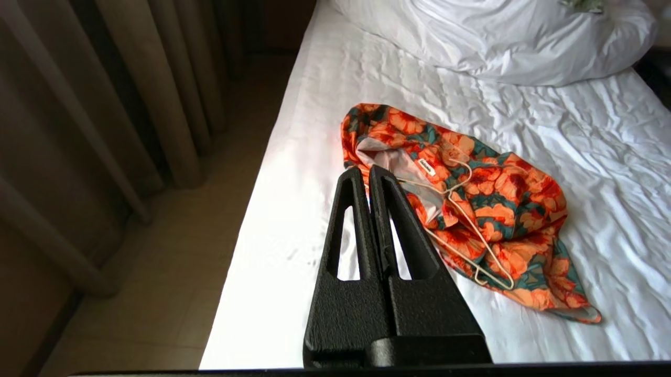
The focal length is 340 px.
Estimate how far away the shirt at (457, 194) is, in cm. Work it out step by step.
Actual span ≈ 57.4 cm
Opposite edges: (341, 123), (573, 266)
Apparent span = √((573 − 341)² + (266 − 123)²) = 273 px
Distance = focal length × actual span / apparent span = 340 × 57.4 / 273 = 71.5 cm
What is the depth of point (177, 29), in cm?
108.5
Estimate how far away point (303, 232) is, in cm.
68.4
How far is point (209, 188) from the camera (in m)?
1.533
